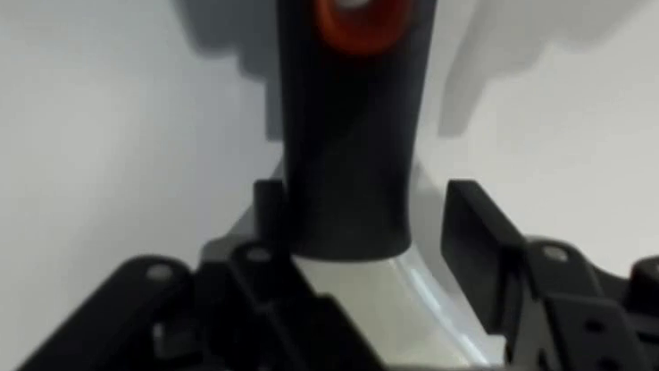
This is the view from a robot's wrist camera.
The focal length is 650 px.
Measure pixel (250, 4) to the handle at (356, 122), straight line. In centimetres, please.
4.3
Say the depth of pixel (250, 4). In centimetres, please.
17.4
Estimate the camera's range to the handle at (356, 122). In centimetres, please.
17.0
